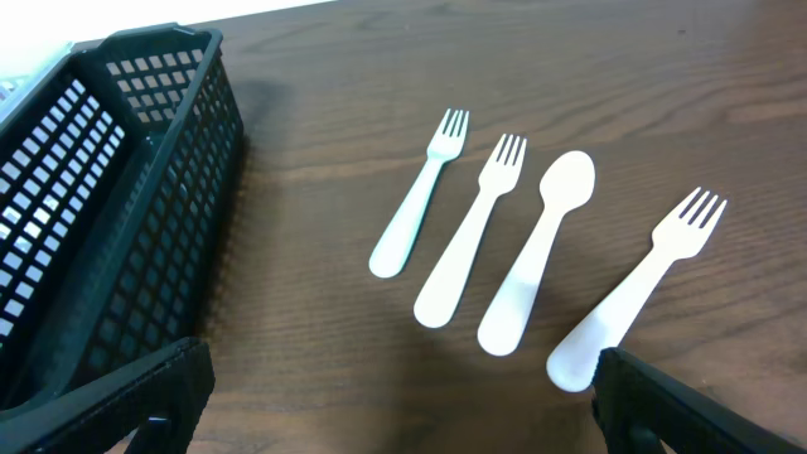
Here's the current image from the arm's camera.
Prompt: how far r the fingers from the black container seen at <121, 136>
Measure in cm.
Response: 37 cm, roughly.

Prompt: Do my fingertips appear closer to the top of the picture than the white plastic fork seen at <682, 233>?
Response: No.

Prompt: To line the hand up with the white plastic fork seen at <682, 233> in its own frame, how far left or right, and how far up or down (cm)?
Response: Shift 17 cm right and 4 cm down.

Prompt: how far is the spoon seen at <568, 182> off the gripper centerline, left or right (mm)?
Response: Around 116 mm right.

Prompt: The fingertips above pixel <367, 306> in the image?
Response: No.

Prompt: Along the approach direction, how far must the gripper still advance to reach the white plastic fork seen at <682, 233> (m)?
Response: Approx. 0.15 m.

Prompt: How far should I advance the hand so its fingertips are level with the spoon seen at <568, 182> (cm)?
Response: 20 cm from the fingertips.

